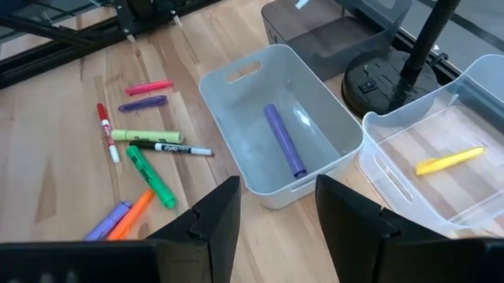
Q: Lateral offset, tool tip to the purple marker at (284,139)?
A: 28mm right, more or less.
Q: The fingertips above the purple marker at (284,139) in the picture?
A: No.
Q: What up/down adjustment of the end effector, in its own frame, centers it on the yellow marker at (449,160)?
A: It's 73mm down.
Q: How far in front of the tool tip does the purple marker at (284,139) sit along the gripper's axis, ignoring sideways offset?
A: Estimated 234mm.
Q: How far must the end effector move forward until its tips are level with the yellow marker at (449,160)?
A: I'd say 183mm.
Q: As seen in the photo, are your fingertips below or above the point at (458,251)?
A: In the photo, the fingertips are above the point at (458,251).
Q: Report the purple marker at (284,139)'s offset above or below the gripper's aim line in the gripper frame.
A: Move the gripper 65mm down.
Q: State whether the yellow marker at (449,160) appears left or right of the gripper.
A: For the yellow marker at (449,160), it's right.
